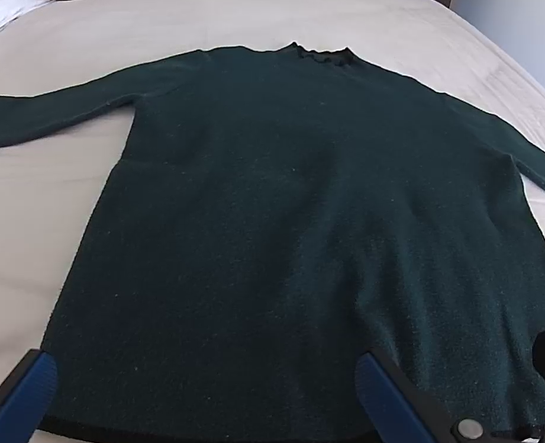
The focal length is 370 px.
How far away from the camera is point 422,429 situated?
0.071 meters

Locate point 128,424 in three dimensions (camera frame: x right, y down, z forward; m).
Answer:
(-0.073, 0.108, 0.161)

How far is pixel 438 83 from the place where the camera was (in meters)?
0.537

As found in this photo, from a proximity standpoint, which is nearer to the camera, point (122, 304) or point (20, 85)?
point (122, 304)

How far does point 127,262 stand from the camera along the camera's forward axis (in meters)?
0.229

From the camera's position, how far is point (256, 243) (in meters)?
0.255

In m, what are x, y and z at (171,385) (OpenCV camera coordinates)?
(-0.053, 0.090, 0.180)

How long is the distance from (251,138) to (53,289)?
0.219m

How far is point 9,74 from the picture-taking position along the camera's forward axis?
472 mm

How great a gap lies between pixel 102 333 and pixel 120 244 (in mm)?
69

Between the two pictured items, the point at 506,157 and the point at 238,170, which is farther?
the point at 506,157

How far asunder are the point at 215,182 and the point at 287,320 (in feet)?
0.426

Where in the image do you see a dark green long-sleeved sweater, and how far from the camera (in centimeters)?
[310, 221], 27.4 centimeters

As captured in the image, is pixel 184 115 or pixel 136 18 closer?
pixel 184 115

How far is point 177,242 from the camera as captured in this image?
0.246 m

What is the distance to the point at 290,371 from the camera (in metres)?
0.195

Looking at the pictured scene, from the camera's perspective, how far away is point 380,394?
93 mm

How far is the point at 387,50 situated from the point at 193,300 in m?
0.603
